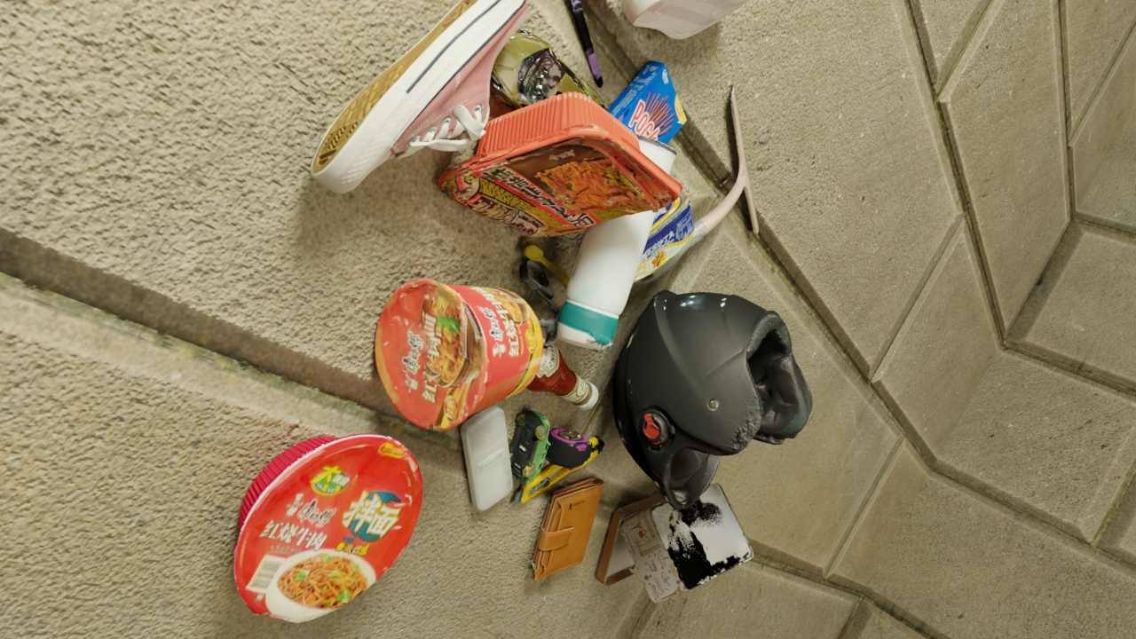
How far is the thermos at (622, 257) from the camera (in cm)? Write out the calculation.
Edge pixels: (648, 139), (579, 346)
Real span across the view ≈ 22.9 cm
Span in pixels = √((648 − 579)² + (346 − 139)²) = 218 px
Focal length ≈ 810 px
Depth = focal length × real span ÷ span in pixels = 810 × 22.9 ÷ 218 = 85.1 cm
